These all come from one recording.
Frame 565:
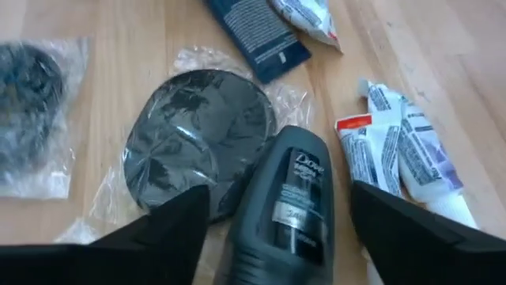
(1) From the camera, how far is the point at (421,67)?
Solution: 18.3 centimetres.
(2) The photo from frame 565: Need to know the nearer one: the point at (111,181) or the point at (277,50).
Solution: The point at (111,181).
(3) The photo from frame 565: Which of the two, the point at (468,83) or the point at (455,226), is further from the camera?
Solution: The point at (468,83).
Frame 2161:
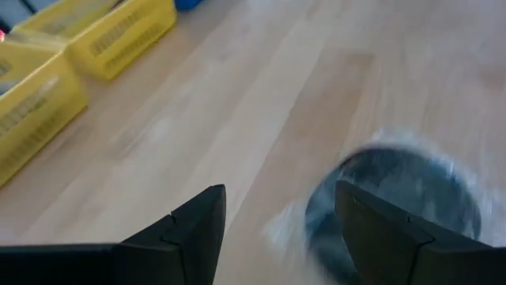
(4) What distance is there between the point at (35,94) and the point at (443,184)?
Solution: 31.1 centimetres.
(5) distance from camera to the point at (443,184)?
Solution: 14.6 centimetres.
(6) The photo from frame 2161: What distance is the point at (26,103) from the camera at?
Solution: 21.3 centimetres.
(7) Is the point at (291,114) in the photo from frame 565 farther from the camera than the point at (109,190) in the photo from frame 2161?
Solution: No.
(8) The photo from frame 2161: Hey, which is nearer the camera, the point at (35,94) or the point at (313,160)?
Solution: The point at (313,160).
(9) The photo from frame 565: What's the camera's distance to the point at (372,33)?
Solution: 19.1 centimetres.
